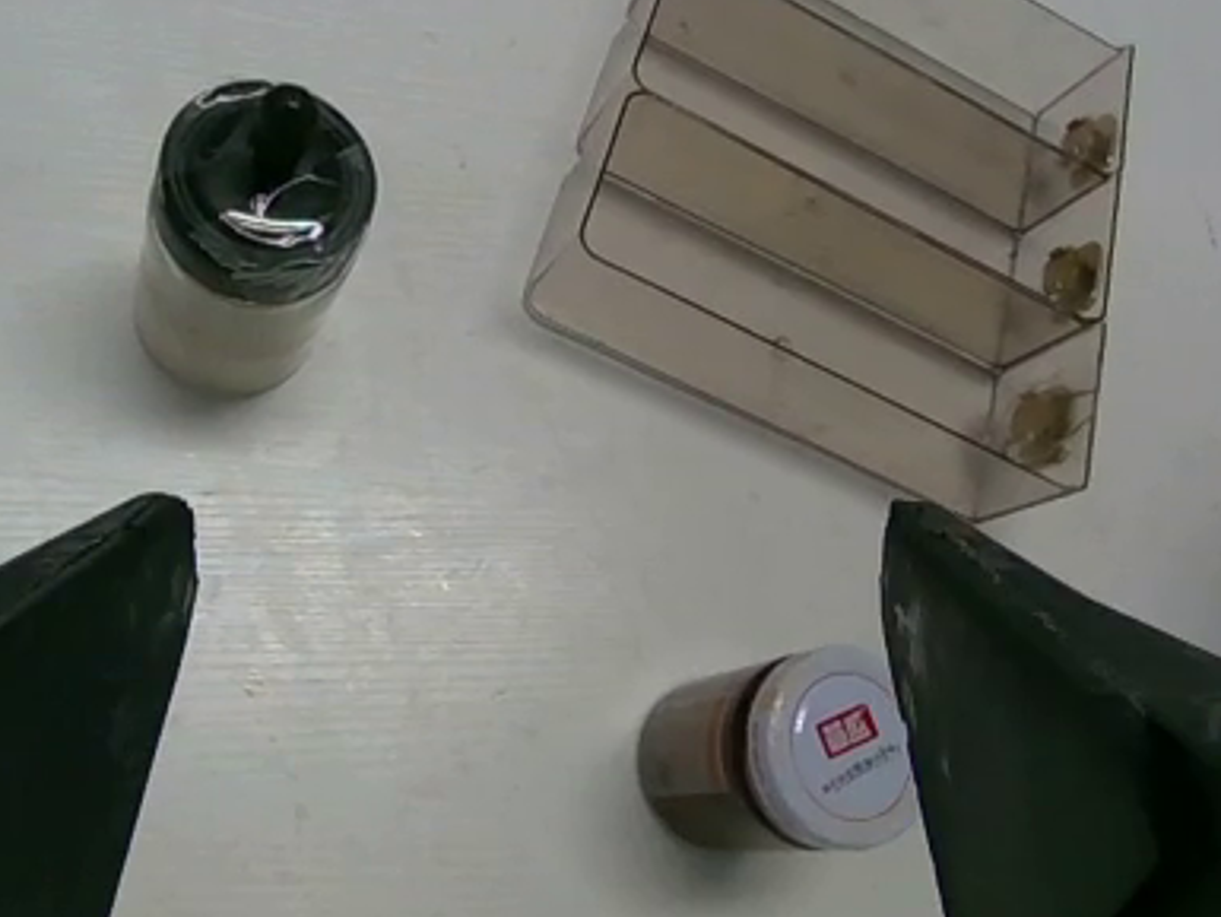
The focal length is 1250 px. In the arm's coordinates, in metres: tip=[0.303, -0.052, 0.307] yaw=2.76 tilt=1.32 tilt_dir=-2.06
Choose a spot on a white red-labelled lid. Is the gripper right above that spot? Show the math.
White red-labelled lid: at (829, 740)
Where the gripper would land: (205, 778)
Gap right in the image ≈ 0.170 m
Gap up in the image ≈ 0.009 m
Image right, in the arm's axes = (cos(yaw), sin(yaw)) = (cos(2.76), sin(2.76)) = (-0.928, 0.372)
Image up, in the arm's axes = (-sin(yaw), cos(yaw)) = (-0.372, -0.928)
Move = gap right × image right + gap up × image up = 0.170 × (-0.928, 0.372) + 0.009 × (-0.372, -0.928) = (-0.161, 0.055) m
Target = tip + move = (0.303, -0.052) + (-0.161, 0.055) = (0.142, 0.003) m
Distance to move = √((-0.161)² + 0.055²) = 0.170 m
Lined up (within 0.02 m)? 0.170 ≥ 0.02, so no
